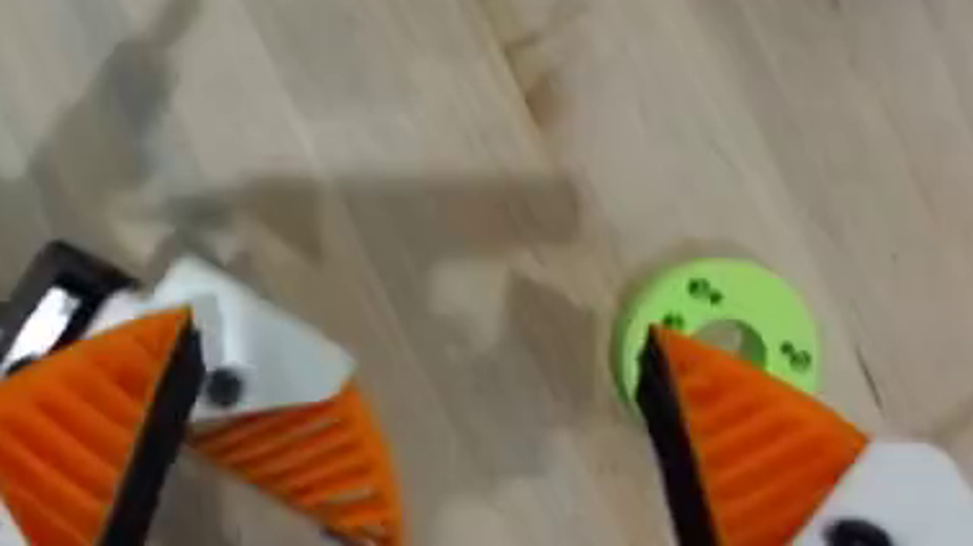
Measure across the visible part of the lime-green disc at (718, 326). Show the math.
Actual size ≈ 8.5 cm
Endpoints: (617, 331), (815, 323)
Size in the image = √((815 - 617)² + (331 - 323)²) = 198 px
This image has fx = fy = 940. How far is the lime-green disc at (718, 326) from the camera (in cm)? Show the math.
Depth = focal length × actual size / size in the image = 940 × 8.5 / 198 = 40.4 cm
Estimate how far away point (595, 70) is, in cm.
41.4
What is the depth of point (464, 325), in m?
0.42
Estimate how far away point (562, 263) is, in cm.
41.9
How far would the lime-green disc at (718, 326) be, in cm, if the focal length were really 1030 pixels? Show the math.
Depth = focal length × actual size / size in the image = 1030 × 8.5 / 198 = 44.2 cm
